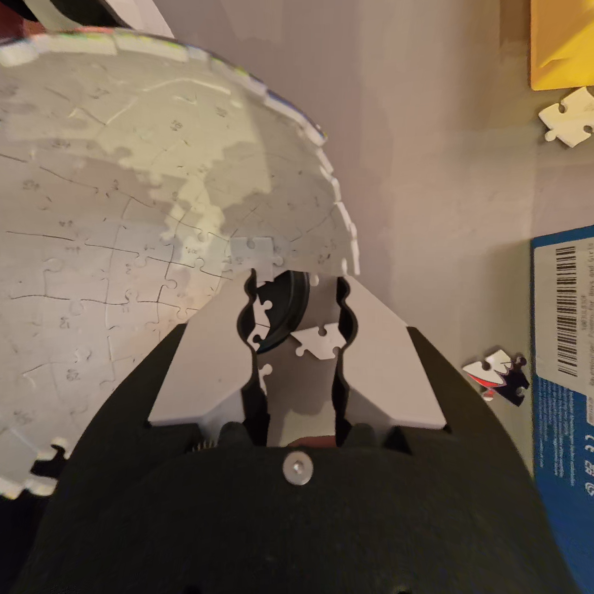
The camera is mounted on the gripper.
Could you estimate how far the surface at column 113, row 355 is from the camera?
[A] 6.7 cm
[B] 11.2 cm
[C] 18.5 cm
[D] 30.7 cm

B

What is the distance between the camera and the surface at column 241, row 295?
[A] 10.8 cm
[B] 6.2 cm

A

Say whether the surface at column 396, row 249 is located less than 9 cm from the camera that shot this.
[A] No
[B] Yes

A

